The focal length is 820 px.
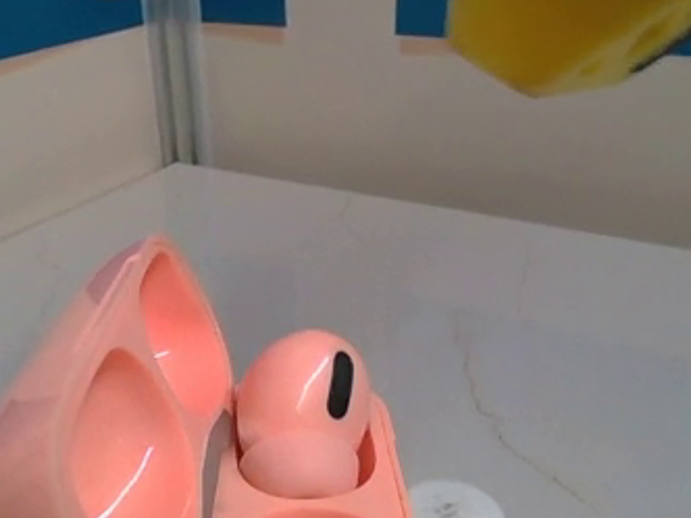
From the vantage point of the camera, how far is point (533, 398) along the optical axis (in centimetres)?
44.0

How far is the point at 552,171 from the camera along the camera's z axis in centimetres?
71.1

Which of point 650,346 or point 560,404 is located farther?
point 650,346

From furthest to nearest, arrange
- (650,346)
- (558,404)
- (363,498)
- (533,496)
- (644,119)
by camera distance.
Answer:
(644,119) > (650,346) > (558,404) > (533,496) > (363,498)

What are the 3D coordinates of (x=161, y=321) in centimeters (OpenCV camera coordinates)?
(-2.1, 0.7, 9.0)

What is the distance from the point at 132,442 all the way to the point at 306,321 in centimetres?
44.9

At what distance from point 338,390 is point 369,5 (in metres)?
0.692

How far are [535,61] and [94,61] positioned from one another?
0.709 m

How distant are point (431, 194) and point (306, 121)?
5.61 inches

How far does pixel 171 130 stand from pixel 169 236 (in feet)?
0.778

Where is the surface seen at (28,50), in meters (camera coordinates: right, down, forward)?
(-0.266, -0.173, 0.686)

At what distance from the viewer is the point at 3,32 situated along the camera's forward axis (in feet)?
2.172

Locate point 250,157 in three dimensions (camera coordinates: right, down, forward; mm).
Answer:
(-98, -103, 852)

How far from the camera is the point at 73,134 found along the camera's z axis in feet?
2.455

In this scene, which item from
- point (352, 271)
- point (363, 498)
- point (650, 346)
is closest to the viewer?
point (363, 498)

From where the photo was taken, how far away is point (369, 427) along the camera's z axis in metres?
0.090

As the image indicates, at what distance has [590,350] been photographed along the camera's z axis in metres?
0.486

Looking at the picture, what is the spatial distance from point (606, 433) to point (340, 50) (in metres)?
0.468

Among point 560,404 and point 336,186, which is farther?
point 336,186

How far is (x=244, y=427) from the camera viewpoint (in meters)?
0.085

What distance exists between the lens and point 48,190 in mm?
729

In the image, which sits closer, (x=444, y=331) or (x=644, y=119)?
(x=444, y=331)

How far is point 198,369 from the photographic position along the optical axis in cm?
9.2
